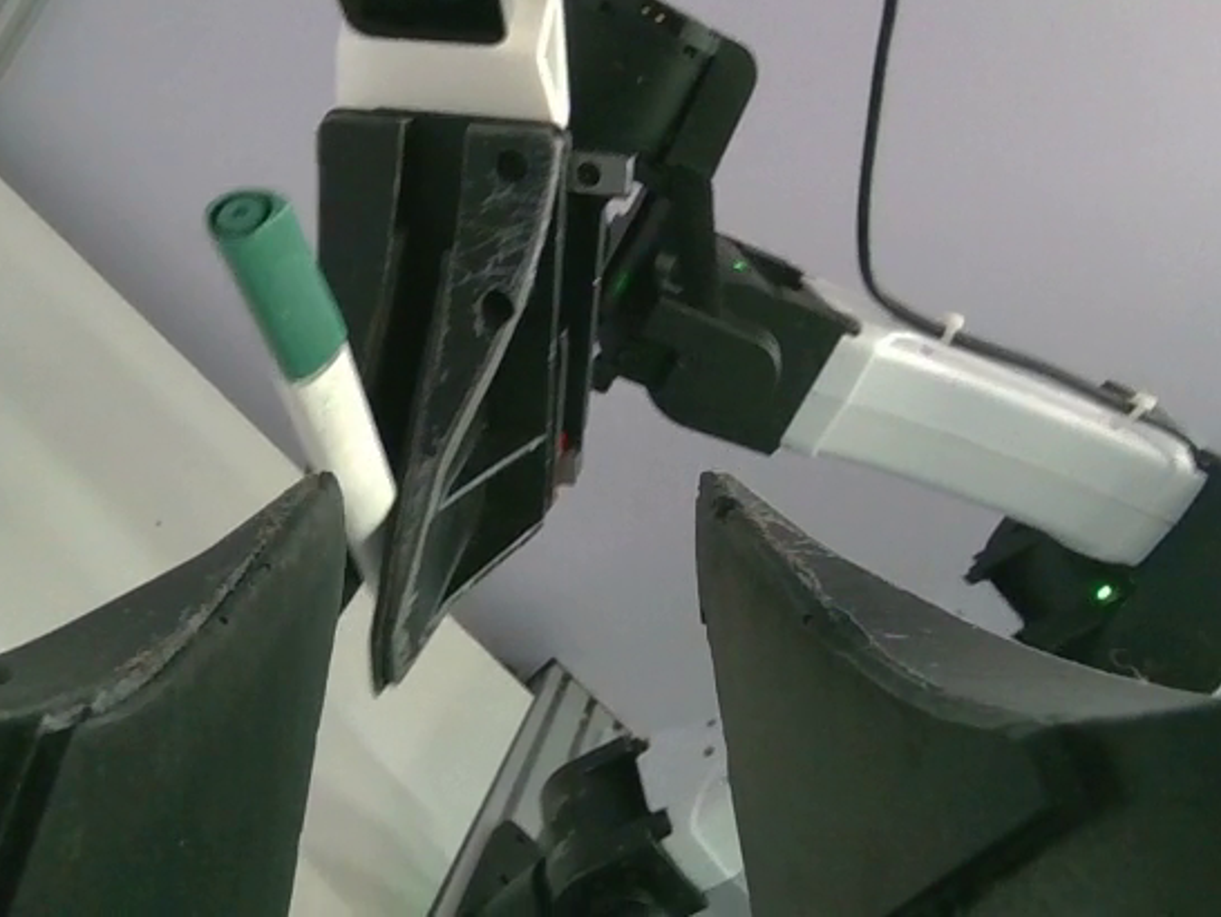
the green cap at x=256, y=233 width (real): 11 millimetres.
physical length of the green cap at x=256, y=233: 30 millimetres.
